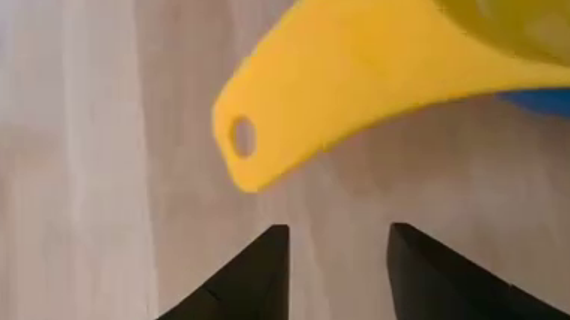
Prompt: position of the yellow handle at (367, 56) wrt camera, x right, y down, z forward, units inches?
Response: (0.5, -0.9, 3.9)

Prompt: In the camera frame (x right, y down, z forward), what are the coordinates of the glossy yellow plastic measuring cup if the origin is placed at the point where the gripper's fingertips meet? Use inches.
Response: (0.4, -1.9, -0.6)

